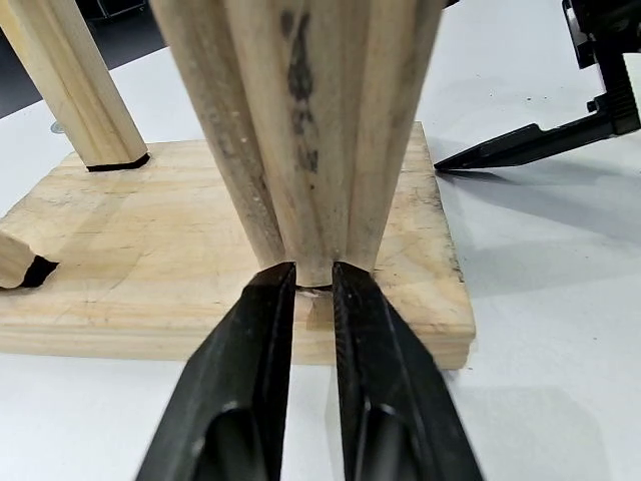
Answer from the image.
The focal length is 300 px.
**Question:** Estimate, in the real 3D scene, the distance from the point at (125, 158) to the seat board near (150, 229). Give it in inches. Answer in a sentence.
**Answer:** The Euclidean distance from the point at (125, 158) to the seat board near (150, 229) measures 3.1 inches.

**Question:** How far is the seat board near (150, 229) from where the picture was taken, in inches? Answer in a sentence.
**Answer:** As far as I can tell, the seat board near (150, 229) is 6.1 inches from the camera.

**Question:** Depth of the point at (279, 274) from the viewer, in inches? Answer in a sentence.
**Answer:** Relative to the camera, the point at (279, 274) sits at a depth of 3.3 inches.

